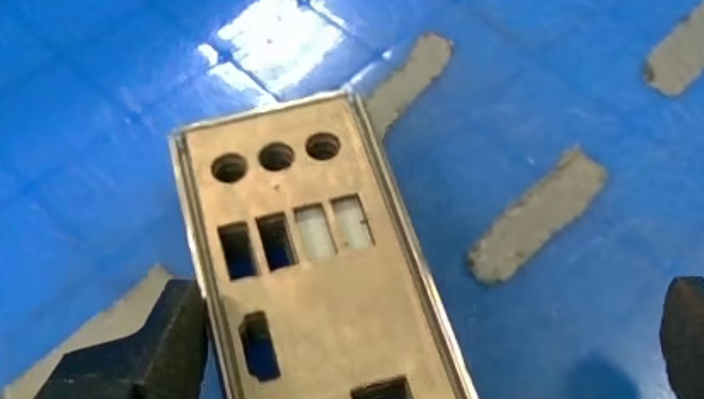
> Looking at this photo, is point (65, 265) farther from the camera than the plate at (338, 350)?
yes
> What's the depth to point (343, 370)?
Around 14.1 cm.
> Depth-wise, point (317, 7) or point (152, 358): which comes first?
It's point (152, 358).
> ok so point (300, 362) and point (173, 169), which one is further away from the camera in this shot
Point (173, 169), I'd say.
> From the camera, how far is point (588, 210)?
Estimated at 17.4 cm.
